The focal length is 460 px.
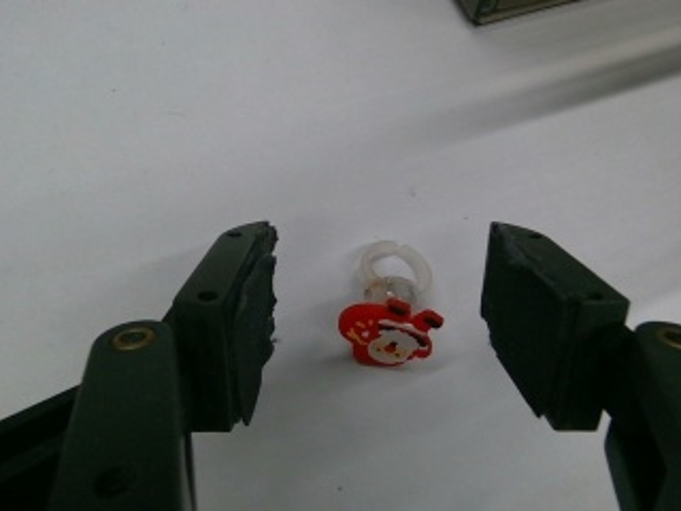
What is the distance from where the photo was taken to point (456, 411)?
12.1cm

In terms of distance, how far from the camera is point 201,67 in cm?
15.4

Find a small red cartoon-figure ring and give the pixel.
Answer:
(388,331)

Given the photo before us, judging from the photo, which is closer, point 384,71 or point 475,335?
point 475,335

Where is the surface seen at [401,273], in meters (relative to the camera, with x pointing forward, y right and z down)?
(0.133, 0.018, 0.005)

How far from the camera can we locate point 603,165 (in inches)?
5.99

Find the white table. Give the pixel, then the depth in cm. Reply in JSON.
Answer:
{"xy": [111, 128], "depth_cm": 14.3}

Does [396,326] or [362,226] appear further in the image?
[362,226]

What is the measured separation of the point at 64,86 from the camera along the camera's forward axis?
147 mm

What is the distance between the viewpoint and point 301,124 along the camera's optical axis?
14.9 centimetres

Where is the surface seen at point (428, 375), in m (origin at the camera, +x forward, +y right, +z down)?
(0.124, 0.024, 0.032)

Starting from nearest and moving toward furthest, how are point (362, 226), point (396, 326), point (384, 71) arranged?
point (396, 326)
point (362, 226)
point (384, 71)

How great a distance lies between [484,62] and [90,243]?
0.142 metres

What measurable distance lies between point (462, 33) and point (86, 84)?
13.0 centimetres

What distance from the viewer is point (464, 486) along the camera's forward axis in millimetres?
115

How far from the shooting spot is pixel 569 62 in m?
0.167

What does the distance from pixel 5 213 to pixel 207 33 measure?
0.086m

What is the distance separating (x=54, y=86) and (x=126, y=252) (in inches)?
2.50

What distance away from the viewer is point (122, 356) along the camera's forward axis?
2.63 inches
